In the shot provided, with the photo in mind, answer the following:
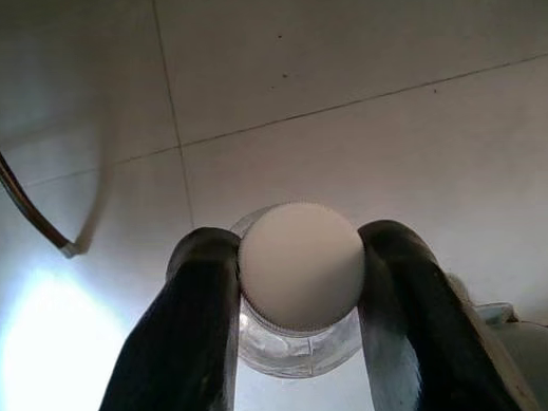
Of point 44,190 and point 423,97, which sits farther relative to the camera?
point 44,190

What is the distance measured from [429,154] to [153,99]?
44.7 cm

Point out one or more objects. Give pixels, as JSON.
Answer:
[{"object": "white-capped clear bottle", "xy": [299, 286]}]

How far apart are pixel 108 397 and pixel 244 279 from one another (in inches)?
1.28

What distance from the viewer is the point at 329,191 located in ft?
2.102

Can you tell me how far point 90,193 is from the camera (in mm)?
729

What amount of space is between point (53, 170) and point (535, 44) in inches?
31.04

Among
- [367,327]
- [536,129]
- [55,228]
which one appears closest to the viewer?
[367,327]

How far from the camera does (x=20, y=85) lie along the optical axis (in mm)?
812

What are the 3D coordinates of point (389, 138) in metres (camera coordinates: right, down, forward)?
(0.169, -0.097, 0.629)

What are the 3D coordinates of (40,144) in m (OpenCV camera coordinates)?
(-0.424, -0.111, 0.770)

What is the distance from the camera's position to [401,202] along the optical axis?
2.031 feet

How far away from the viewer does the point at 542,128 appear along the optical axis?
23.37 inches

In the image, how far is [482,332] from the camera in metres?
0.061

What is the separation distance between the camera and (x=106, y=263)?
71.5 centimetres

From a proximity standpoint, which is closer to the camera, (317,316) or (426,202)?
(317,316)

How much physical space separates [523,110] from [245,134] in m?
0.399

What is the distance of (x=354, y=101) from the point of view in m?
0.642
